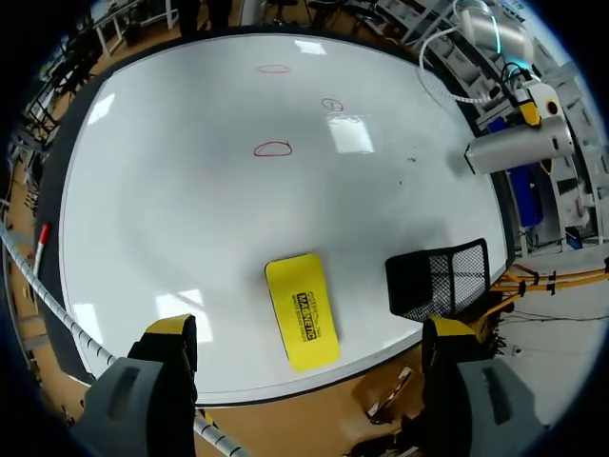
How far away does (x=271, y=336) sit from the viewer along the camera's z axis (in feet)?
0.585

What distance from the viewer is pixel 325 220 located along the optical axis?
8.32 inches

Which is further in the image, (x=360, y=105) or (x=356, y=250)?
(x=360, y=105)

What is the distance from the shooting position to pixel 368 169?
23.6 cm

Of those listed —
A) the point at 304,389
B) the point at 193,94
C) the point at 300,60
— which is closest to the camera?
the point at 304,389

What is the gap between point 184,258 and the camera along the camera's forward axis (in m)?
0.169

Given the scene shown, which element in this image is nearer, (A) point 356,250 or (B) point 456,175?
(A) point 356,250

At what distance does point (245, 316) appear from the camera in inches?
6.91

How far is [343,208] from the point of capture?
0.717ft

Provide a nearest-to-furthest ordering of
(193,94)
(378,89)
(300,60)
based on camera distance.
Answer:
(193,94)
(300,60)
(378,89)

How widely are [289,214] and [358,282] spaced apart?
10.3 cm

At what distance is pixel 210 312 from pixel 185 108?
0.254m

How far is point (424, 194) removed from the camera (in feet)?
0.841

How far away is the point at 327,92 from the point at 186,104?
0.202 m

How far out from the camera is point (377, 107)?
0.264m

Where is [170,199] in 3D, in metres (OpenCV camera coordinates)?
(-0.147, -0.035, 0.174)

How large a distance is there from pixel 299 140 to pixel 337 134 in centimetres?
5.3

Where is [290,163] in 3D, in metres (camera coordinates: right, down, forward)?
(-0.021, -0.077, 0.212)

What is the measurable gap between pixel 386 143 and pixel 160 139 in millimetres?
306

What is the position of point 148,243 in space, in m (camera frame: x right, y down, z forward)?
(-0.168, 0.011, 0.161)

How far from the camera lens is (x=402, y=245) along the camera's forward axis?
0.758 feet

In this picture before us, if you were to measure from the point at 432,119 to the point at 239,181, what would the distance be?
0.385m

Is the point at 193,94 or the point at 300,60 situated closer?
the point at 193,94
